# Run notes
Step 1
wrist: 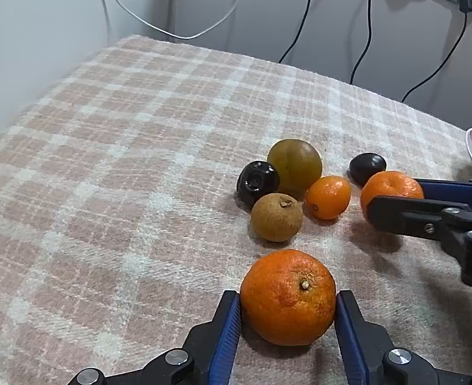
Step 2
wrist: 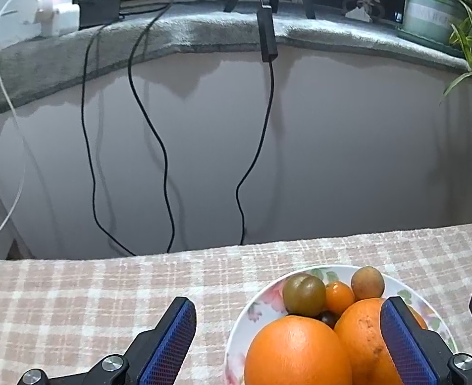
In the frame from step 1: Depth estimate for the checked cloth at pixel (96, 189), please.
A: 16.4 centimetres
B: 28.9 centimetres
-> A
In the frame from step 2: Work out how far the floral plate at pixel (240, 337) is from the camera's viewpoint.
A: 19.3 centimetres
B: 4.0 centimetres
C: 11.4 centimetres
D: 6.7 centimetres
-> A
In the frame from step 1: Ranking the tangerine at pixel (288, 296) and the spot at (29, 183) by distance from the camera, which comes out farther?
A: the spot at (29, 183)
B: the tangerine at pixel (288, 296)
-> A
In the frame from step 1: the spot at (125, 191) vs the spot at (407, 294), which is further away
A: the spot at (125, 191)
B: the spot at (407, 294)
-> A
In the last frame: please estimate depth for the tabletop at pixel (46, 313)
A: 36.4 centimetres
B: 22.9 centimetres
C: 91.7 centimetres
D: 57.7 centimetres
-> B
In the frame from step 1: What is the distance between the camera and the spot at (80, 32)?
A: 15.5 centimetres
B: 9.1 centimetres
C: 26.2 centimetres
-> C
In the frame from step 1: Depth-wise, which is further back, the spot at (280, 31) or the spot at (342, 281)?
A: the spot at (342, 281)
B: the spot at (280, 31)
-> B
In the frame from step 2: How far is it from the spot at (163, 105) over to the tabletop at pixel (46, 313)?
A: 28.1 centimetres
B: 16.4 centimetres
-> A
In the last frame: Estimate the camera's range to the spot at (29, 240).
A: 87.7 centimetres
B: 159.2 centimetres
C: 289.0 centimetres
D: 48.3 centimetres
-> D
